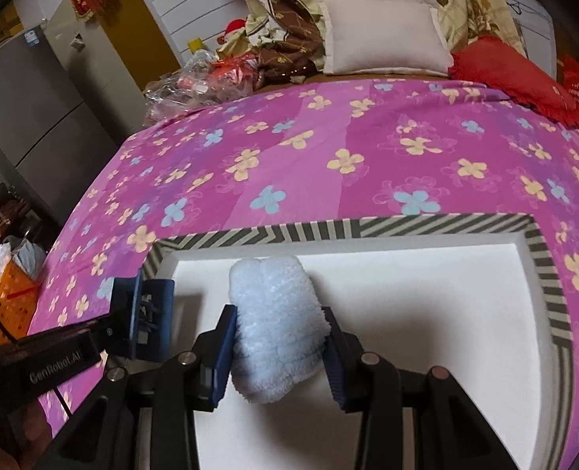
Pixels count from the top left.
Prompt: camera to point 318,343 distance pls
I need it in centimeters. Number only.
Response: 9.1

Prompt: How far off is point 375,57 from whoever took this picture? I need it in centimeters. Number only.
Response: 51.4

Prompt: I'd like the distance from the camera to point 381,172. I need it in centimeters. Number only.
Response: 23.2

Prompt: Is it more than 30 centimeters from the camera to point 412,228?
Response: no

